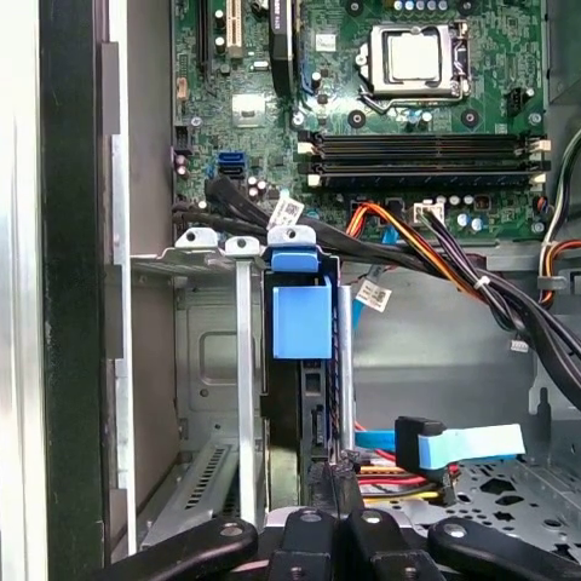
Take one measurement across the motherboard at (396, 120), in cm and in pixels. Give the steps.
Physical size ≈ 24.1 cm
Edge pixels: (176, 120), (542, 120)
Apparent size = 542 - 176 = 366 px
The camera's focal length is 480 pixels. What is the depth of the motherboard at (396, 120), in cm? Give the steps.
Distance from the camera = focal length * physical size / apparent size = 480 * 24.1 / 366 = 31.6 cm
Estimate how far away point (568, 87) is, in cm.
30.3
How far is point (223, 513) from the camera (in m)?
0.22
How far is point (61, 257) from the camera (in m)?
0.15
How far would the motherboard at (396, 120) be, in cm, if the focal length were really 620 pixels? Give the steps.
Distance from the camera = focal length * physical size / apparent size = 620 * 24.1 / 366 = 40.8 cm
